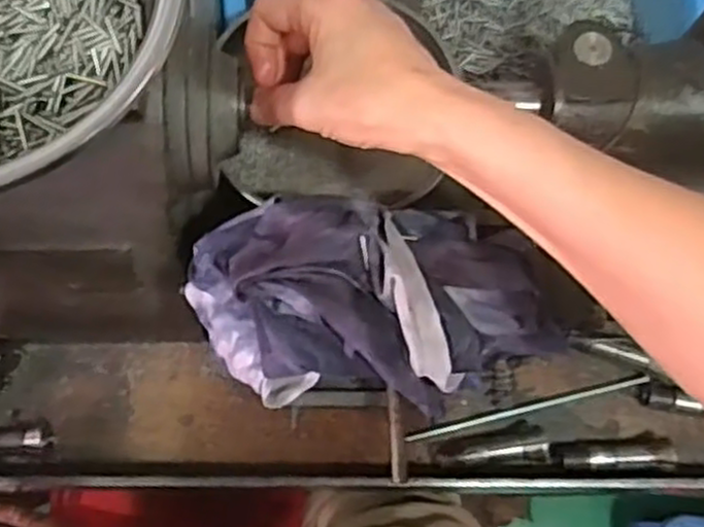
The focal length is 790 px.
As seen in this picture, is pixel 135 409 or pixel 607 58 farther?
pixel 135 409

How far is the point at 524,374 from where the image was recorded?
612 mm

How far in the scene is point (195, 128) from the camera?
359 millimetres

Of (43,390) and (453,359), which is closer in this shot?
(453,359)

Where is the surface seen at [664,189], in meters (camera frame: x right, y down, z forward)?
(0.108, -0.026, 0.285)

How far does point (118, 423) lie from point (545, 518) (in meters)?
0.865

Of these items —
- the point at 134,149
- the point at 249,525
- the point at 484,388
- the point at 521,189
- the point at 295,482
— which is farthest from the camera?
the point at 249,525

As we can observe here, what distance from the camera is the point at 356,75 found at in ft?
1.121

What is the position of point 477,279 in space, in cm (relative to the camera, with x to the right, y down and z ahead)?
(5.8, 0.7, 37.8)

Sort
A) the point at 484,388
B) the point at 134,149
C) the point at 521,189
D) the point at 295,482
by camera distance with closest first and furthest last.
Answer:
the point at 521,189 → the point at 134,149 → the point at 295,482 → the point at 484,388

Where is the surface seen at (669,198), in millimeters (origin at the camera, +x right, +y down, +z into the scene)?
(109, -23, 283)

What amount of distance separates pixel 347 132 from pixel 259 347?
0.367ft

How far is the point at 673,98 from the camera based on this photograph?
1.283 feet

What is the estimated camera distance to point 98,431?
569 mm

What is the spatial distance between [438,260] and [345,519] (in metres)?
0.361

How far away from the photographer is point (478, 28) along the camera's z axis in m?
0.612

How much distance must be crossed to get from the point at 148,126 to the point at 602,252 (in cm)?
19.7

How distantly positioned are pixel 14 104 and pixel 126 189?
76 mm

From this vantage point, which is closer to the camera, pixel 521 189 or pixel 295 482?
pixel 521 189

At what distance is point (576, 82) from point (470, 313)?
4.84 inches

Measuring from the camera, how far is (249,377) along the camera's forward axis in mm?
385

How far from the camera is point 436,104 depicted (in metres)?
0.322

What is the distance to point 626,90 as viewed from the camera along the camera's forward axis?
1.272 ft
